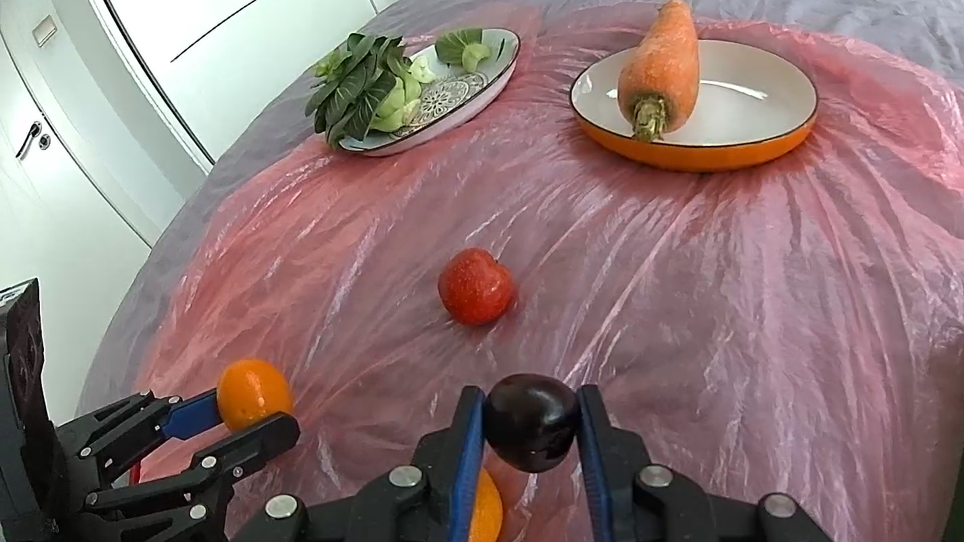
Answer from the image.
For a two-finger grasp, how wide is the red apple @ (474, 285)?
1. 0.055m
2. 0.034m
2
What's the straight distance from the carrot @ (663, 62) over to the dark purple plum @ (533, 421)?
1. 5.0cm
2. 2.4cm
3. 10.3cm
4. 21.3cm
4
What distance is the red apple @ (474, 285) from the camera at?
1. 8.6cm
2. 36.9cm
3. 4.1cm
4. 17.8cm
4
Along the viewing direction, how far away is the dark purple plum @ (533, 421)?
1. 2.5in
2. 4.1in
2
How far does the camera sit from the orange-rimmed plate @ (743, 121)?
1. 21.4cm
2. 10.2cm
1
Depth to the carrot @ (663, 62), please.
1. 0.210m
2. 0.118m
1
